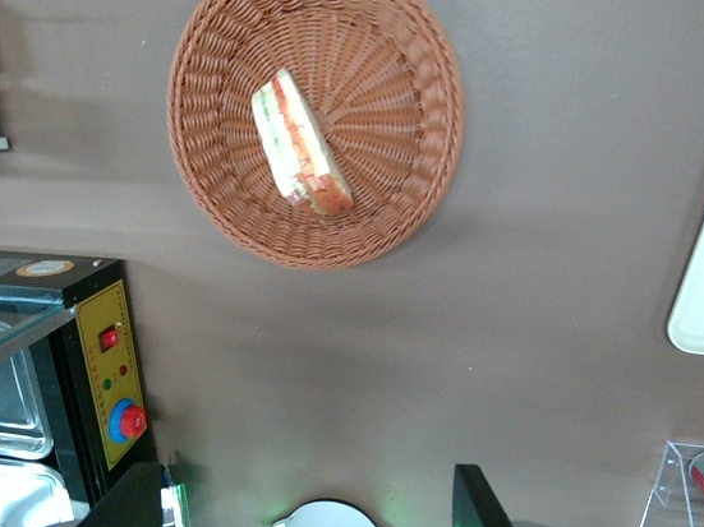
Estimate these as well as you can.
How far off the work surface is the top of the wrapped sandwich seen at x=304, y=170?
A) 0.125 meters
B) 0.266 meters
A
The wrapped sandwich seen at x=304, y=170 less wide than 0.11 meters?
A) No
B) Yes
B
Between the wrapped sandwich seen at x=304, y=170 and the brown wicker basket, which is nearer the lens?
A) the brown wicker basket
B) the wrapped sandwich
B
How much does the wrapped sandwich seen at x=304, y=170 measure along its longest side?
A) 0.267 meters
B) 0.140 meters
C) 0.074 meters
B
